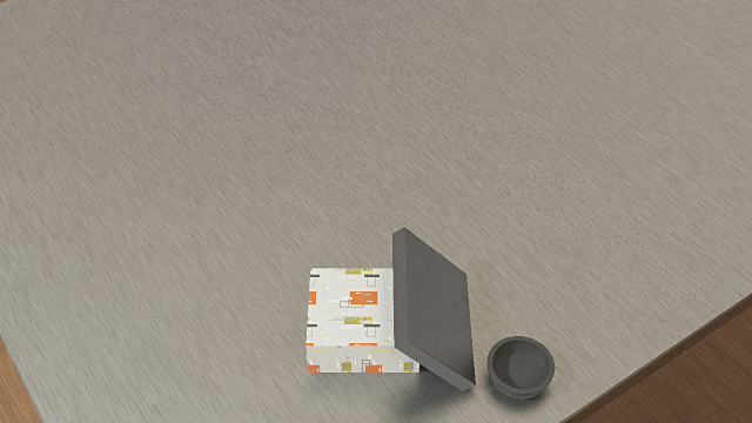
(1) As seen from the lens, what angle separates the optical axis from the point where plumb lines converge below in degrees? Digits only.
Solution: 42
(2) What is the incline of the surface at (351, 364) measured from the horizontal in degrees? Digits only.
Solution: 90
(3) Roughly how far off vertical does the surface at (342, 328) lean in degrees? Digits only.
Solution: 90
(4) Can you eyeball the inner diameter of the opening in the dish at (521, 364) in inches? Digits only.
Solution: 2
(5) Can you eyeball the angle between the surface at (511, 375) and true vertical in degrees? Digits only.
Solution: 90
